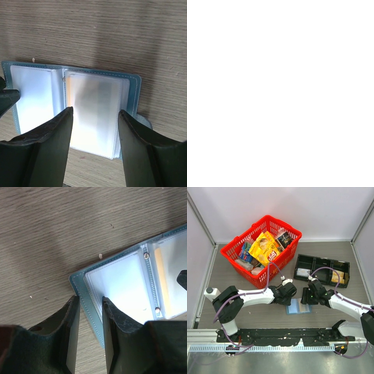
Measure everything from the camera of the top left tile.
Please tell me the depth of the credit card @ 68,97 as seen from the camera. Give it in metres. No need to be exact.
0.16 metres.

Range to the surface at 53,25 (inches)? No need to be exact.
6 inches.

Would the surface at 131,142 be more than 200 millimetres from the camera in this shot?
Nope.

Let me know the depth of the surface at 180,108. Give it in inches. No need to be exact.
5 inches.

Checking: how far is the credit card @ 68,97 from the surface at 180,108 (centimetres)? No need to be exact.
11 centimetres.

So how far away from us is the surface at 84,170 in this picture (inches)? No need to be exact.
8 inches.

